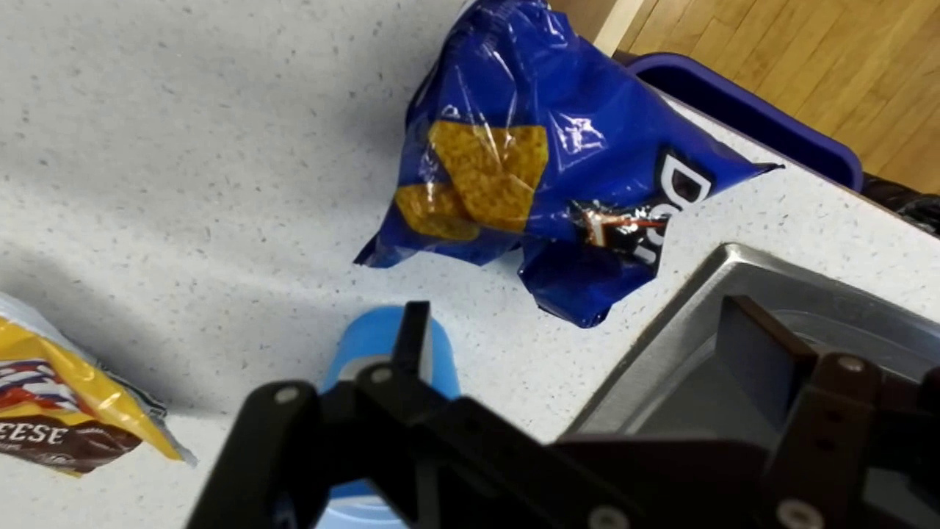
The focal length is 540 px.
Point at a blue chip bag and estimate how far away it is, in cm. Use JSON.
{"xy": [556, 164], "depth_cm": 17.6}
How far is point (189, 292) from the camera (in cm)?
25.4
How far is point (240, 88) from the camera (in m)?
0.208
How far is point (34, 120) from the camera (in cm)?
20.7
